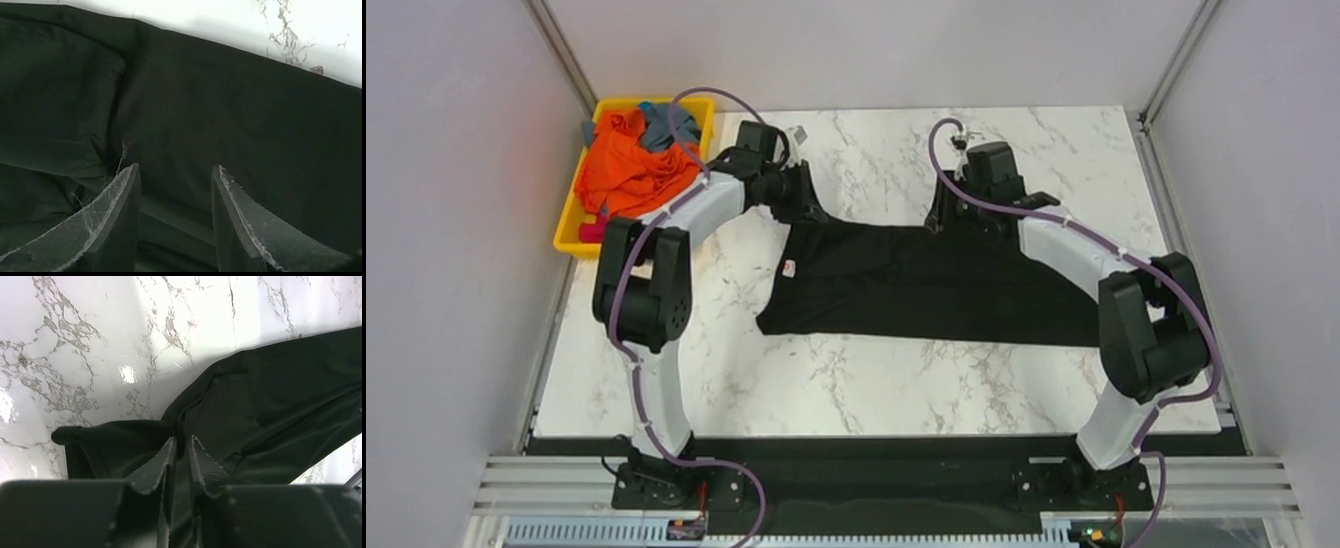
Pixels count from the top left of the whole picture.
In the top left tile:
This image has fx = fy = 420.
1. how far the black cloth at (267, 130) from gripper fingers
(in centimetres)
9.0 centimeters
